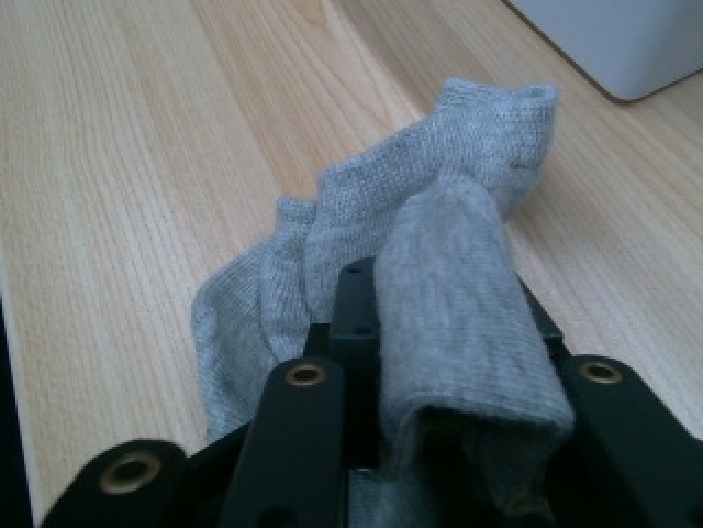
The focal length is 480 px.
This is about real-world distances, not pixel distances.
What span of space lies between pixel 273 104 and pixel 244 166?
2.5 cm

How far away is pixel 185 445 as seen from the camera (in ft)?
0.330

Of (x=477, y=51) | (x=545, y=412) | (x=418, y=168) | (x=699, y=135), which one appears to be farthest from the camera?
(x=477, y=51)

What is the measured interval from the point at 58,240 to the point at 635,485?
15.3 cm

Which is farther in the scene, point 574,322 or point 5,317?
point 5,317

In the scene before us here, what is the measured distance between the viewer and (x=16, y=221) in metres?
0.150

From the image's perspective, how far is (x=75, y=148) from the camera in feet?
0.525

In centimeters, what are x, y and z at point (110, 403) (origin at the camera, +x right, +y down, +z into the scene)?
(-5.9, 3.4, 12.1)

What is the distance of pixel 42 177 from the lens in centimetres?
15.6

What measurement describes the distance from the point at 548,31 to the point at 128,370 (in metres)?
0.159

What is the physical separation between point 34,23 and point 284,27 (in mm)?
100

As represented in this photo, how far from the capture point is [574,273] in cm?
12.0

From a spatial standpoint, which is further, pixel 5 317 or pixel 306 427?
pixel 5 317

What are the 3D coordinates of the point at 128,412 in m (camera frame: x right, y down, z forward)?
(-0.054, 0.036, 0.120)

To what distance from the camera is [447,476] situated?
7.7cm

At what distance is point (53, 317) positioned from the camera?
13.4 cm

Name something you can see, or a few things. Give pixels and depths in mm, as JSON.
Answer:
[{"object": "knitted grey cloth sock", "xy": [436, 273], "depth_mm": 76}]

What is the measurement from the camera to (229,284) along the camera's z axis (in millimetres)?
109
